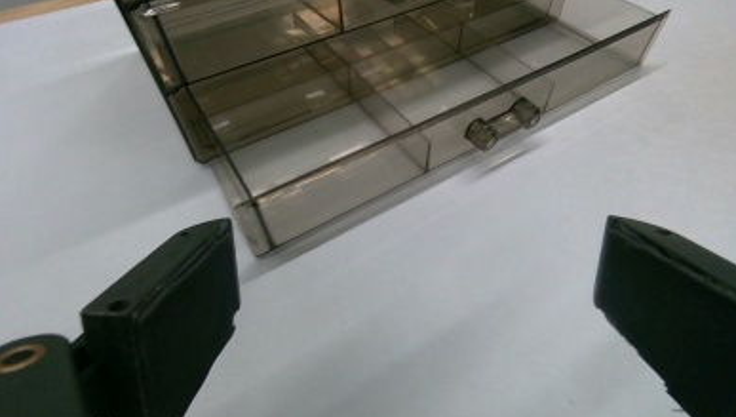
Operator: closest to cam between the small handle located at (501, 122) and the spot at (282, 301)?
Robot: The spot at (282, 301).
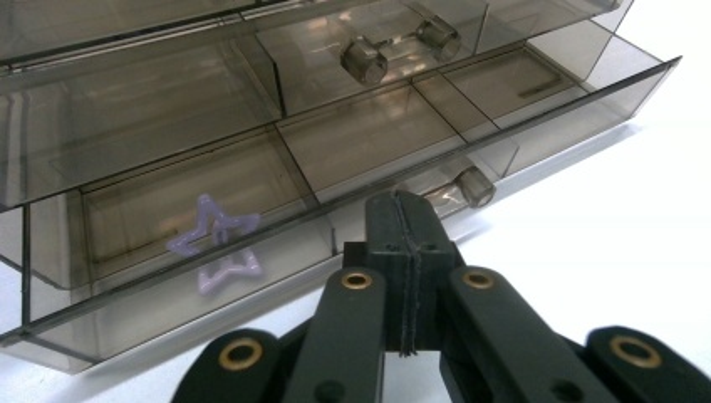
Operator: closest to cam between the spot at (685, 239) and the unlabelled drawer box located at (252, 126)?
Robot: The unlabelled drawer box located at (252, 126).
